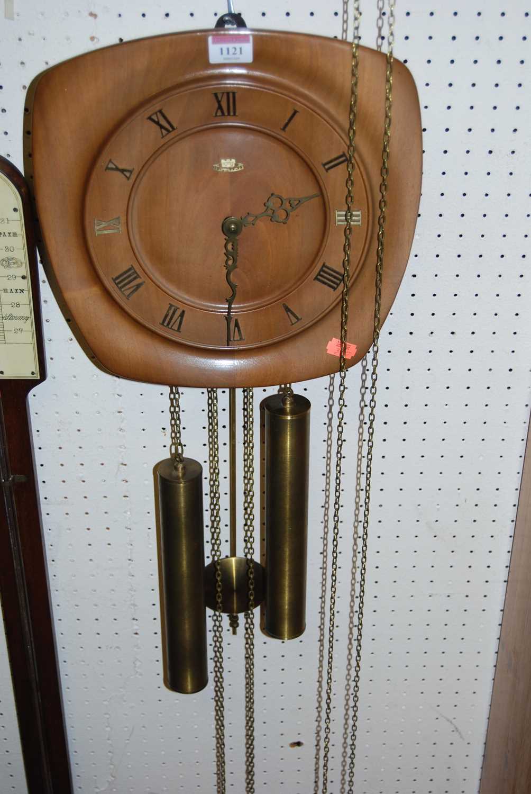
Query: What's the straight distance from the pendulum rod at (231, 490) over to the wooden clock case at (129, 98) in mm? Use a full sentence.
Result: The segment joining the pendulum rod at (231, 490) and the wooden clock case at (129, 98) has a length of 374mm.
Query: Could you estimate how far the clock face center is from the camera in mm? Use a full sentence.
Result: The camera's distance to the clock face center comes out to 824mm.
Query: From the camera's point of view, is the pendulum rod at (231, 490) more than 400mm away? Answer yes or no.
Result: Yes.
Query: camera to the clock dial distance pls
[mm] Use a full sentence.
Result: Relative to the camera, the clock dial sits at a depth of 821mm.
Query: For the wooden clock case at (129, 98) and the brass cylindrical weight at (286, 511), whose distance to the camera is larger? Use a full sentence.
Result: Of the pair the wooden clock case at (129, 98) and the brass cylindrical weight at (286, 511), the one farther out is the brass cylindrical weight.
Query: Which is the more faraway one, the point at (400, 79) or the point at (506, 665)? Use a full sentence.
Result: When the point at (400, 79) and the point at (506, 665) are compared by camera distance, the farther is the point at (506, 665).
Query: What's the camera depth reading for the point at (97, 494) in mm? Use a full sentence.
Result: From the look of it, the point at (97, 494) is 1032mm from the camera.
Query: Camera-to-point at (18, 45) range in mm? Use a full sentence.
Result: In this image, the depth of the point at (18, 45) is roughly 885mm.
